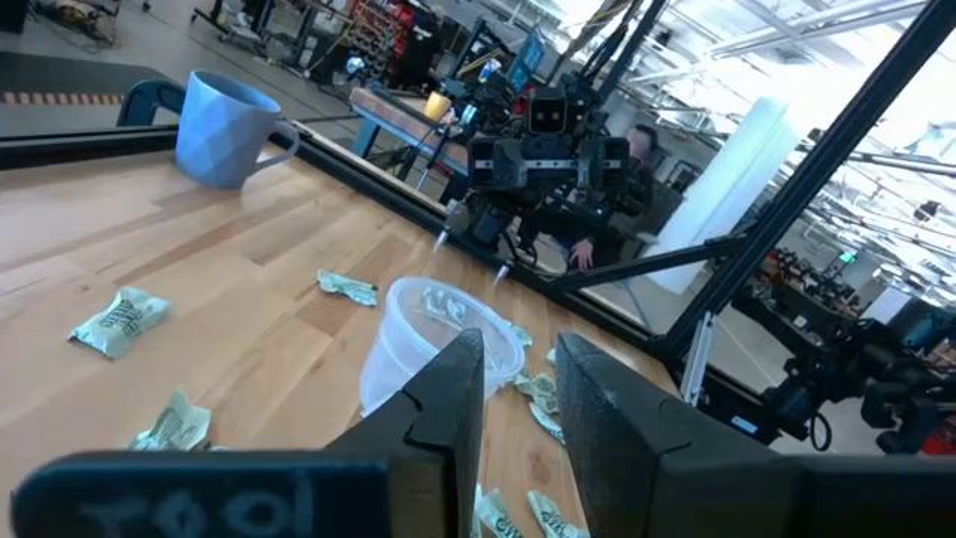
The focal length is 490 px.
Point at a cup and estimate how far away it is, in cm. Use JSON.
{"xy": [230, 120], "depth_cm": 48.0}
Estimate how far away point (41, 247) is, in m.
0.318
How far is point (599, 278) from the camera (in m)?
0.788
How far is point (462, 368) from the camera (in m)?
0.086
